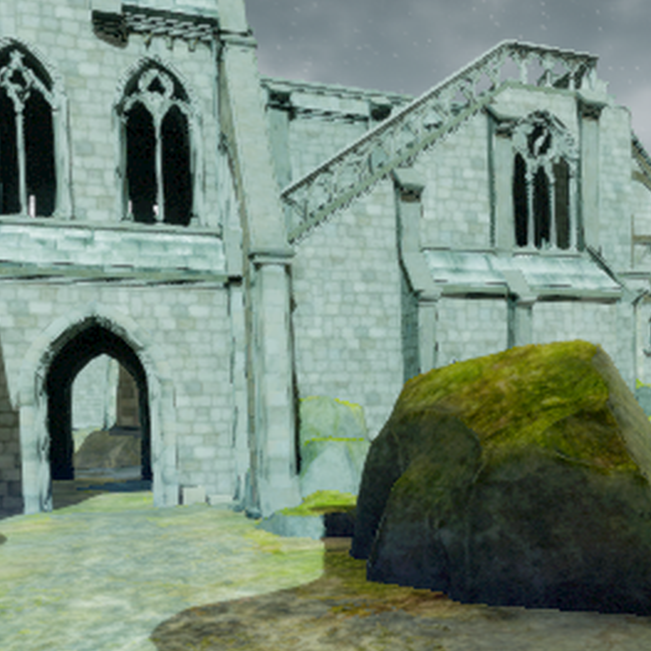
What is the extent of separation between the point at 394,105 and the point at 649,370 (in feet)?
45.5

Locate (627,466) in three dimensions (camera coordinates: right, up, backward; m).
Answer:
(3.71, -1.72, -9.14)

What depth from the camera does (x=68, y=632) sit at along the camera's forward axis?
879 centimetres

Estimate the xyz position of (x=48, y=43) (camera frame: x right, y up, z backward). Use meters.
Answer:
(-6.58, 6.75, -22.10)

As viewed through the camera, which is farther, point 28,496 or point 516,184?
point 516,184

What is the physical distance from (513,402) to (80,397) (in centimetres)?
4871

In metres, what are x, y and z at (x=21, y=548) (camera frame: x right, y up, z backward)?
(-5.33, -4.06, -14.76)

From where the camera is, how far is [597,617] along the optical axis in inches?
313

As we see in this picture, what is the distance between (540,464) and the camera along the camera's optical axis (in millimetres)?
9374

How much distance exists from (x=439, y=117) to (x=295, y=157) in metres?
5.17

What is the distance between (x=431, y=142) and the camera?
24900 millimetres

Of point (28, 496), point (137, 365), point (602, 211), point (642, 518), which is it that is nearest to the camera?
point (642, 518)

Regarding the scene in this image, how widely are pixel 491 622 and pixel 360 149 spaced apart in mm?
18306

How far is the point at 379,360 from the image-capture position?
2392 cm

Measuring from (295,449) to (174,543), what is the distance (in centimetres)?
390

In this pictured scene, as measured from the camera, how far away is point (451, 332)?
23.5m

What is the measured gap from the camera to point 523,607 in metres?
8.56

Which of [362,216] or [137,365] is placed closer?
[362,216]

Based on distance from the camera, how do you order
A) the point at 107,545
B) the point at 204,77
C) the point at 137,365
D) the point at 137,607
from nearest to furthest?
the point at 137,607
the point at 107,545
the point at 204,77
the point at 137,365

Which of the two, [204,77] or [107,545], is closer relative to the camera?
[107,545]

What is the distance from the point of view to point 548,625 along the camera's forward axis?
25.6 ft

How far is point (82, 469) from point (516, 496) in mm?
32941

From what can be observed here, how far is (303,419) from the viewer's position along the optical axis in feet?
63.4
